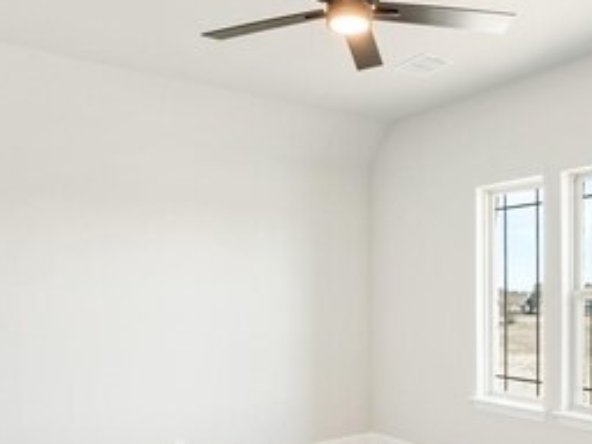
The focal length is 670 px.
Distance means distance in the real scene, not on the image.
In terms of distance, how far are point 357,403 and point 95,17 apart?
3696mm

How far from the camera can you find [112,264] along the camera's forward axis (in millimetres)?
4841

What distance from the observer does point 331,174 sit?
5.89 m

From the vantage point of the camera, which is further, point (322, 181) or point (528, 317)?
point (322, 181)

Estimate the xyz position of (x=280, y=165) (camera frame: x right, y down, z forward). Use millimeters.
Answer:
(-90, -450, 5632)

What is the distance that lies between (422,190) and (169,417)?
2.62 meters

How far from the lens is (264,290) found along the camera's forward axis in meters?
5.48

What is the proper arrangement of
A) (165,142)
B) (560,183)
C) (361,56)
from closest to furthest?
(361,56), (560,183), (165,142)

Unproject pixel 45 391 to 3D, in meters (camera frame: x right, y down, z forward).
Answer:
(-1.58, 1.11, 4.55)

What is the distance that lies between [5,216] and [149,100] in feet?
3.86

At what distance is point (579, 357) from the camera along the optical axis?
4140mm

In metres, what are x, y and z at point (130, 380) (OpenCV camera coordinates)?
(-1.12, 1.12, 4.84)

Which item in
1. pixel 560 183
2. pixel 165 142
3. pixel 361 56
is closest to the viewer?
pixel 361 56

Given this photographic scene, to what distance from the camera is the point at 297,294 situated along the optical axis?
18.5 ft

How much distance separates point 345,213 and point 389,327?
42.3 inches

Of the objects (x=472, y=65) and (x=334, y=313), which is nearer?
(x=472, y=65)

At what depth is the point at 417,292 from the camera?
5468mm

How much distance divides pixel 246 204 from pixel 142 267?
966mm

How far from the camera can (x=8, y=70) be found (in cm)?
437

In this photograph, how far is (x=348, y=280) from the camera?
591 cm

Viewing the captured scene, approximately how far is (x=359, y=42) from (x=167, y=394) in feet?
10.2

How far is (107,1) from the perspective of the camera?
364 centimetres

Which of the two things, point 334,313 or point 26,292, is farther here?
point 334,313
